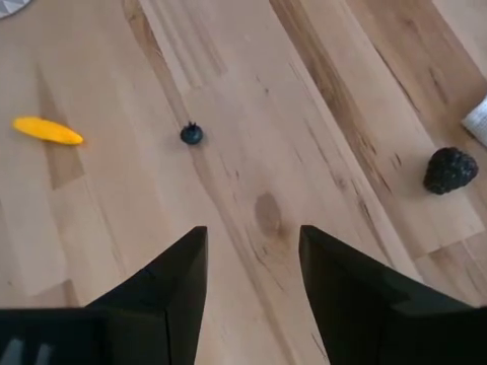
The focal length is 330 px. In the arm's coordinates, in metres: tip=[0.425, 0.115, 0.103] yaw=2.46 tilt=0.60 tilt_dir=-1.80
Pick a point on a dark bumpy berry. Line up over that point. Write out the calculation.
Dark bumpy berry: pixel (450, 169)
Spot straight below the gripper: (290, 239)
Offset right in the picture ≈ 0.088 m
Offset up in the picture ≈ 0.037 m
Picture right, in the arm's axes = (cos(yaw), sin(yaw)) = (cos(2.46), sin(2.46)) = (-0.777, 0.630)
Picture up, in the arm's axes = (-sin(yaw), cos(yaw)) = (-0.630, -0.777)
Move = offset right × picture right + offset up × picture up = 0.088 × (-0.777, 0.630) + 0.037 × (-0.630, -0.777) = (-0.092, 0.027) m
New position = tip + move = (0.425, 0.115) + (-0.092, 0.027) = (0.333, 0.142) m
Length of the move = √((-0.092)² + 0.027²) = 0.096 m
Lined up already (within 0.02 m)? 0.096 ≥ 0.02, so no
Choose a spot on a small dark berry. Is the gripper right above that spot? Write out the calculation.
Small dark berry: pixel (191, 134)
Spot straight below the gripper: (290, 239)
Offset right in the picture ≈ -0.062 m
Offset up in the picture ≈ 0.070 m
Picture right, in the arm's axes = (cos(yaw), sin(yaw)) = (cos(2.46), sin(2.46)) = (-0.777, 0.630)
Picture up, in the arm's axes = (-sin(yaw), cos(yaw)) = (-0.630, -0.777)
Move = offset right × picture right + offset up × picture up = -0.062 × (-0.777, 0.630) + 0.070 × (-0.630, -0.777) = (0.004, -0.093) m
New position = tip + move = (0.425, 0.115) + (0.004, -0.093) = (0.429, 0.022) m
Length of the move = √(0.004² + (-0.093)²) = 0.093 m
Lined up (within 0.02 m)? 0.093 ≥ 0.02, so no
